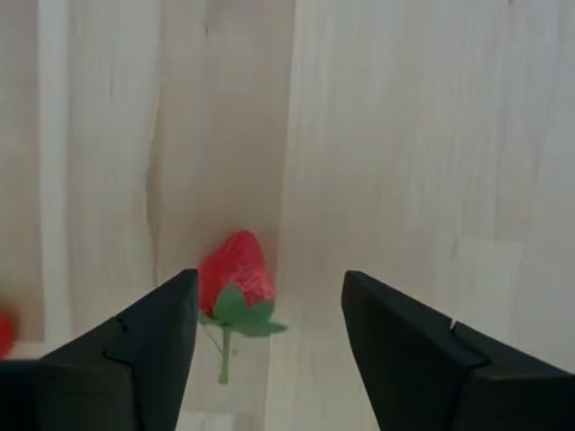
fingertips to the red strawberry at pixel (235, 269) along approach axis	2.5 centimetres
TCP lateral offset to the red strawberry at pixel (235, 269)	left 1.1 centimetres
